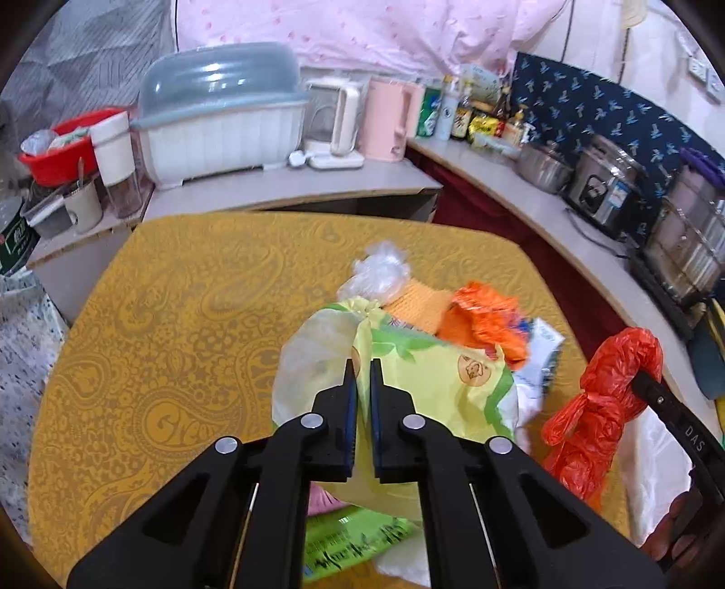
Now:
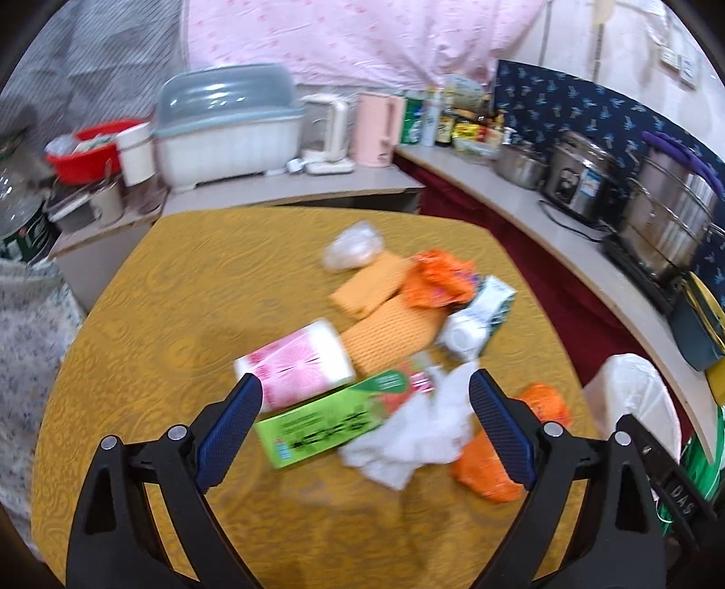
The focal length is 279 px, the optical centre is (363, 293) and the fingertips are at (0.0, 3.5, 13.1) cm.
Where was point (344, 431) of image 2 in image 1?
[375, 546]
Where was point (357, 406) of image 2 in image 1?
[392, 519]
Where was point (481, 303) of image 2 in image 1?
[531, 360]
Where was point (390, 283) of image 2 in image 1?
[425, 330]
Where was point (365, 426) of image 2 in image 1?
[401, 538]
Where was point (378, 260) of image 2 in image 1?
[407, 294]
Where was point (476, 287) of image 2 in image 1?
[527, 339]
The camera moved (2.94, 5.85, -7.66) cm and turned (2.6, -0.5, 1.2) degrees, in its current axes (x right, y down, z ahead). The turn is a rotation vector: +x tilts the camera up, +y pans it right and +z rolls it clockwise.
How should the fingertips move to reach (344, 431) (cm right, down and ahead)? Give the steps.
Match in image 1: (375, 546)
Lens distortion: too large to triangulate
Estimated depth ≈ 19.4 cm
Right of the camera ≈ -1.5 cm
Down from the camera ≈ 10.5 cm
Offset = (right, down, depth) - fingertips = (-1.5, 10.5, 19.4) - (0.0, 3.5, 13.1) = (-1.5, 7.0, 6.3) cm
Between the fingers? no
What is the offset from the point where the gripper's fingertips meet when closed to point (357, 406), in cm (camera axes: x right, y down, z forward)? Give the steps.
Match in image 1: (392, 519)
Lens distortion: too large to triangulate
Estimated depth ≈ 20.5 cm
Right of the camera ≈ -0.5 cm
Down from the camera ≈ 8.8 cm
Offset = (right, down, depth) - fingertips = (-0.5, 8.8, 20.5) - (0.0, 3.5, 13.1) = (-0.5, 5.3, 7.4) cm
Between the fingers? no
